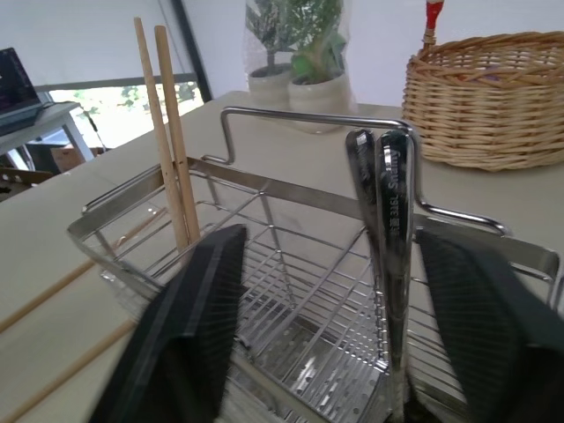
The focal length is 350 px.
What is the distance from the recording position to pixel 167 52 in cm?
22.0

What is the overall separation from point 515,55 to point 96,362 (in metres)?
0.554

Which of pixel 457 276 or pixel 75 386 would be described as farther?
pixel 75 386

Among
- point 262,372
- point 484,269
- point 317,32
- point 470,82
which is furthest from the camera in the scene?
point 317,32

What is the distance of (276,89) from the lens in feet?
1.916

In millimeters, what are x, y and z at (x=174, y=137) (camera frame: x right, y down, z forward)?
(-67, -48, 224)

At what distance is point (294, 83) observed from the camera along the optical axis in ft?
1.788

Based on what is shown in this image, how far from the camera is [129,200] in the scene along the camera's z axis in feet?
0.677

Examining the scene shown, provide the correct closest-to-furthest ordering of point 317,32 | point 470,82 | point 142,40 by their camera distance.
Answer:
point 142,40
point 470,82
point 317,32

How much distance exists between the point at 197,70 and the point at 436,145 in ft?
3.042

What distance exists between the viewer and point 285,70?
56.4cm

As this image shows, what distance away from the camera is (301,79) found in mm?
541

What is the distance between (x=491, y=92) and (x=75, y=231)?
0.364 meters

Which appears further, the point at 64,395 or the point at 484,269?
the point at 64,395

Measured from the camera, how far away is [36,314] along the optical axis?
0.331m

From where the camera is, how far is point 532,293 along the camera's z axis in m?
0.064

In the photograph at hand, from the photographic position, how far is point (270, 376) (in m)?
0.105

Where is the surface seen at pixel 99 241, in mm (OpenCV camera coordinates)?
(-103, 17, 199)

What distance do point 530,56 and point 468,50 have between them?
82 millimetres

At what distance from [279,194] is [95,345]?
218 millimetres

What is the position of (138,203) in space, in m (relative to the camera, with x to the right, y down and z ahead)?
(-0.085, -0.005, 0.211)

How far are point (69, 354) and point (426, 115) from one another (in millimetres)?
406

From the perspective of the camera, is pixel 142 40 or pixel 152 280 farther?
pixel 142 40
